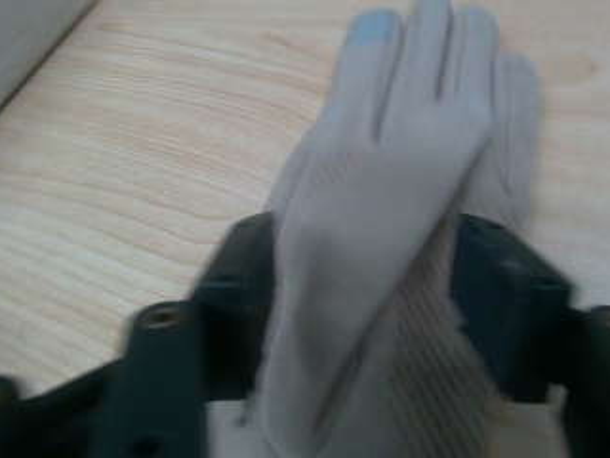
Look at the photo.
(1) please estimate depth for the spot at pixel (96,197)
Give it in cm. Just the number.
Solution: 18.0
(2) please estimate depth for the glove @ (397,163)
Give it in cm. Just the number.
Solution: 9.9
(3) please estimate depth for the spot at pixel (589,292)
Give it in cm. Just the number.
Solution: 11.0
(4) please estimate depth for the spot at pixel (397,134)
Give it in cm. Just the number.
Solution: 10.7
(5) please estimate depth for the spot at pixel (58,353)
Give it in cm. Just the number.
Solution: 14.8
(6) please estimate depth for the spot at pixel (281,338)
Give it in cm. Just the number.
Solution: 9.8
